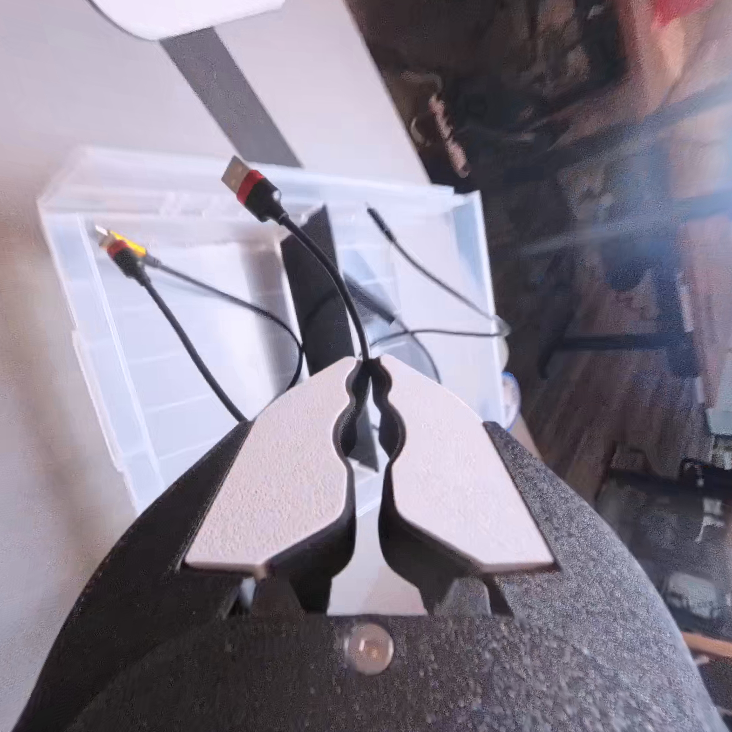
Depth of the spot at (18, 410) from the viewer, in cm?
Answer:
21.6 cm.
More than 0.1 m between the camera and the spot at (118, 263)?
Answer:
Yes.
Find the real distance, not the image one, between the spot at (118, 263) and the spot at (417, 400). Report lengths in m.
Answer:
0.209 m.
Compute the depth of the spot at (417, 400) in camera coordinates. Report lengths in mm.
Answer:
103 mm.
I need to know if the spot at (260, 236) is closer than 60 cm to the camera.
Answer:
Yes.
